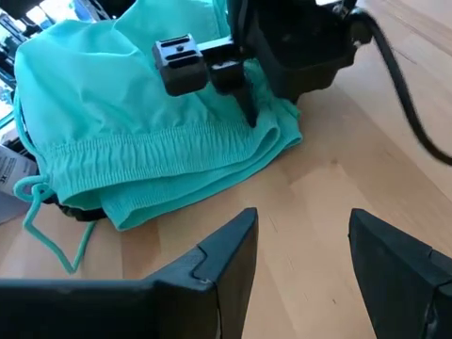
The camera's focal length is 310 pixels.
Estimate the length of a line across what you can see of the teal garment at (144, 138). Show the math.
Real size ≈ 20.5 cm
Edge pixels: (81, 22), (181, 206)
Size in pixels = √((181 − 81)² + (206 − 22)²) = 209 px
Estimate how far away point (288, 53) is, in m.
0.186
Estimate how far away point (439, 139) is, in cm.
24.4
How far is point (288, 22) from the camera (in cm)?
19.5
